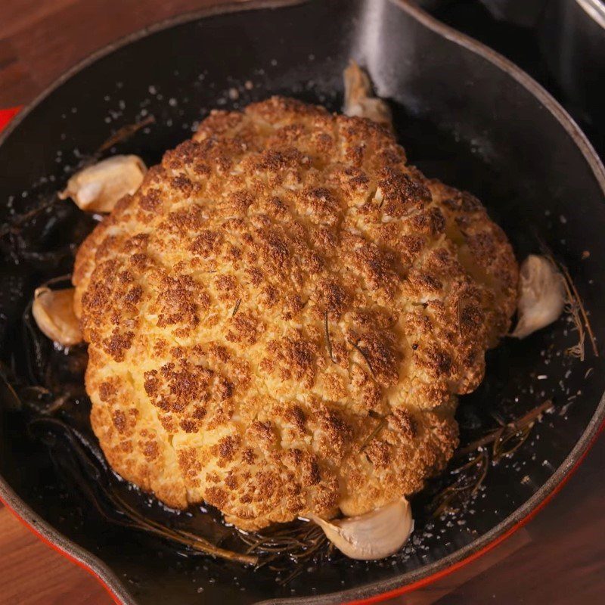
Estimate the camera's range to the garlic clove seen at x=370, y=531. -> ~42.4cm
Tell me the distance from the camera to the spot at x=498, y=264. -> ~45.3cm
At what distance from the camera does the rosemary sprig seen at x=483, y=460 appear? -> ~45.5cm
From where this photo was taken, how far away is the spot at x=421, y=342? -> ~42.4cm
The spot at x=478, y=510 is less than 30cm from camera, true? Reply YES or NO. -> NO
